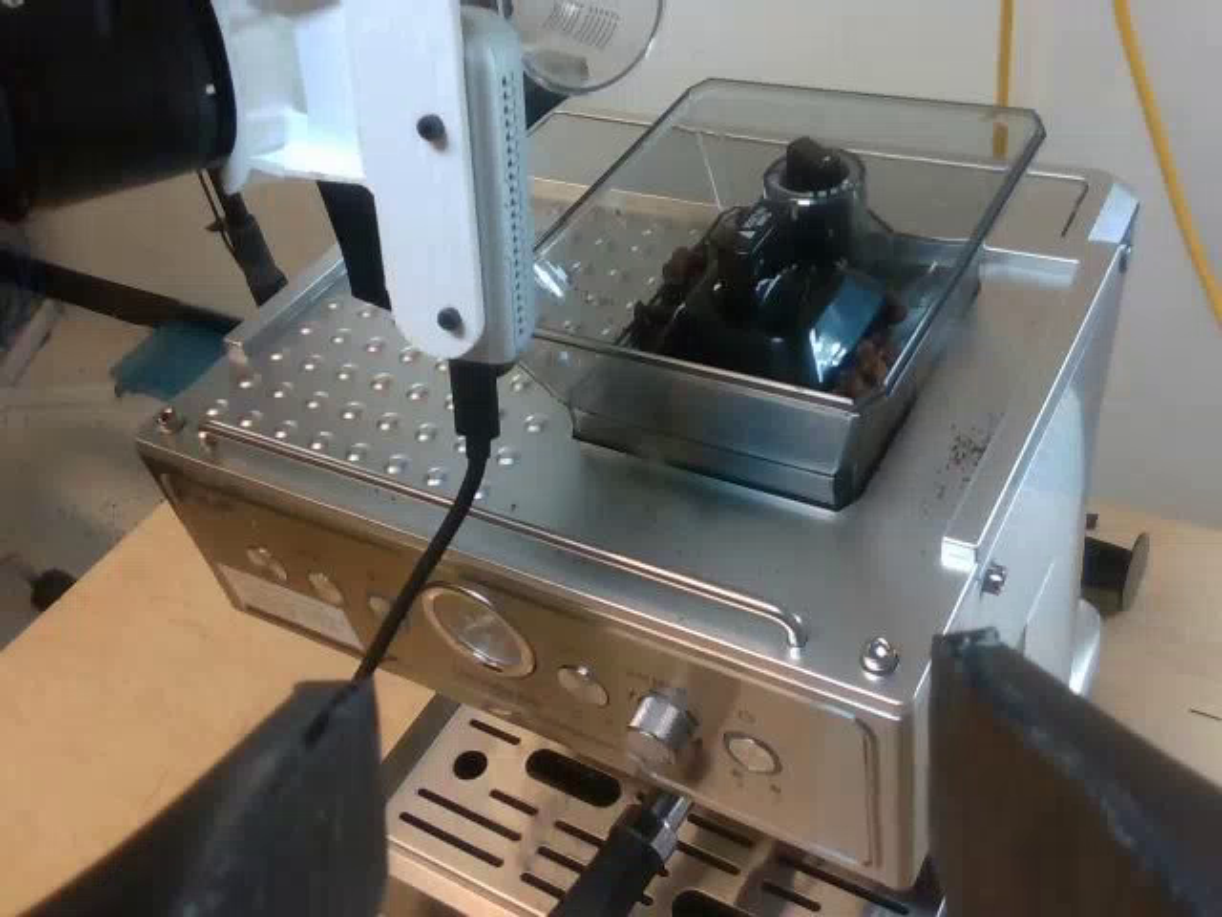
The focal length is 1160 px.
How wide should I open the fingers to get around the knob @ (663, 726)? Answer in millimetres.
That'd be about 19 millimetres.
